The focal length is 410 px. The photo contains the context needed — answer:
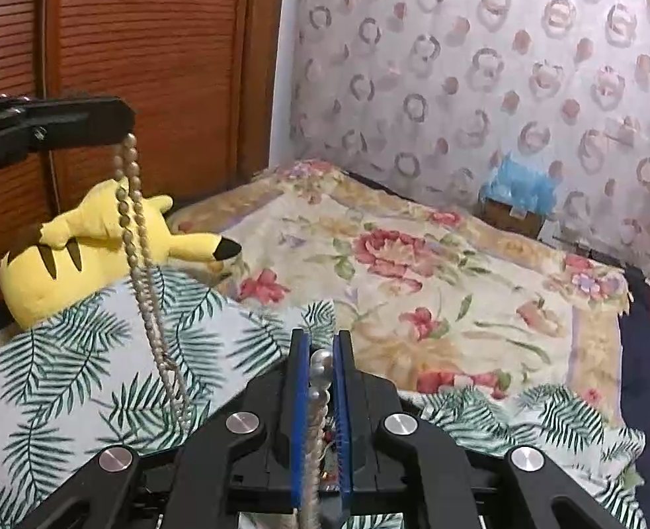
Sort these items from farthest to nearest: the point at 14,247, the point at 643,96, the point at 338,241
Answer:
1. the point at 643,96
2. the point at 338,241
3. the point at 14,247

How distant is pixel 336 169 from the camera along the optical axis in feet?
5.255

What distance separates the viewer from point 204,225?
109.1 cm

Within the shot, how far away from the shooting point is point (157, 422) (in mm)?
342

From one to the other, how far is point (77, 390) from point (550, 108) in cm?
208.3

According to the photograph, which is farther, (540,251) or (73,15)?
(540,251)

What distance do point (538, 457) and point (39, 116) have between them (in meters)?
0.175

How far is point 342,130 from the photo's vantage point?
225.8 cm

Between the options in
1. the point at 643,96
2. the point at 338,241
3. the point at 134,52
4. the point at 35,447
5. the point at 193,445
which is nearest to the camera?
the point at 193,445

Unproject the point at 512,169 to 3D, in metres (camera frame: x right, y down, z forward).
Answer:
(0.947, -0.467, 1.868)

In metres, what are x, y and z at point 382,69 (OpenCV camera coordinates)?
(0.310, -1.035, 1.983)

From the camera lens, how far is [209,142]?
1.335 meters

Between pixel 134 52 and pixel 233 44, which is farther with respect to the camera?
pixel 233 44

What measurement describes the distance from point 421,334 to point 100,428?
28.29 inches

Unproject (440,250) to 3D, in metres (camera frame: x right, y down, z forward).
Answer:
(0.359, -0.041, 1.240)

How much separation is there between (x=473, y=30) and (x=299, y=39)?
3.311ft

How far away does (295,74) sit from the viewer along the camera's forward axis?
224.8 cm

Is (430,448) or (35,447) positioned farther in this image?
(35,447)

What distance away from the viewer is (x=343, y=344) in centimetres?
11.5

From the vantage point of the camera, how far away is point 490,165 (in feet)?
6.366

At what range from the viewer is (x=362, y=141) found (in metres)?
2.229

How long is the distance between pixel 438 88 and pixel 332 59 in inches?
24.72

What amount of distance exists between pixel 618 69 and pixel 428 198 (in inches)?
49.78
